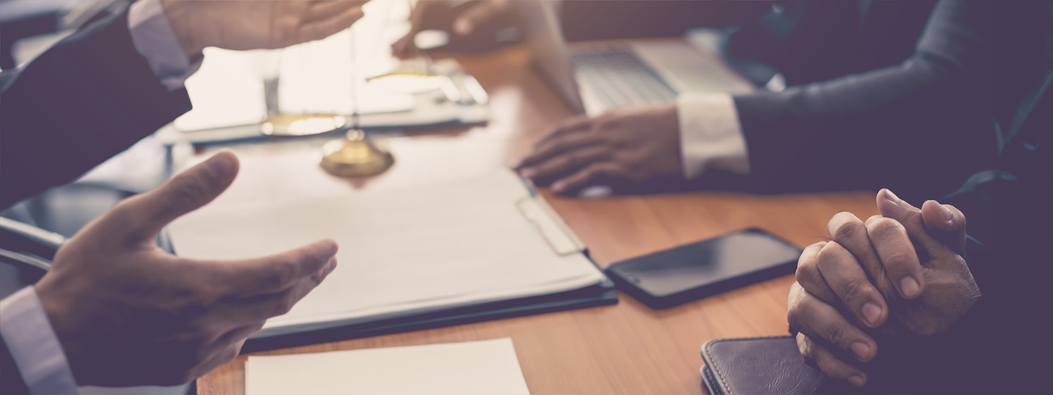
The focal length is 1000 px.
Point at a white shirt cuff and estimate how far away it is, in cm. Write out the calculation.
Pixel: (709, 133)
Endpoints: (695, 93), (726, 170)
Span in pixels = sqrt((726 - 695)^2 + (170 - 93)^2) = 83 px
True span ≈ 7.1 cm
Depth = focal length * true span / span in pixels = 1000 * 7.1 / 83 = 85.5 cm
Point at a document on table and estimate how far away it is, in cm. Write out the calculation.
Pixel: (402, 248)
Endpoints: (175, 248), (582, 248)
Span in pixels = 582 - 175 = 407 px
True span ≈ 29.4 cm
Depth = focal length * true span / span in pixels = 1000 * 29.4 / 407 = 72.2 cm
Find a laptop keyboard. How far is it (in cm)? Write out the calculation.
Pixel: (618, 77)
Endpoints: (571, 57), (674, 99)
Span in pixels = sqrt((674 - 571)^2 + (99 - 57)^2) = 111 px
True span ≈ 12.6 cm
Depth = focal length * true span / span in pixels = 1000 * 12.6 / 111 = 113.5 cm
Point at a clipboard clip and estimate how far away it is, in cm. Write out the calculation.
Pixel: (550, 226)
Endpoints: (522, 198), (577, 252)
Span in pixels = sqrt((577 - 522)^2 + (252 - 198)^2) = 77 px
True span ≈ 5.8 cm
Depth = focal length * true span / span in pixels = 1000 * 5.8 / 77 = 75.3 cm
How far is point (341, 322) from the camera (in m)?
0.638
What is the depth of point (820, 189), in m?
0.865
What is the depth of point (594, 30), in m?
1.301
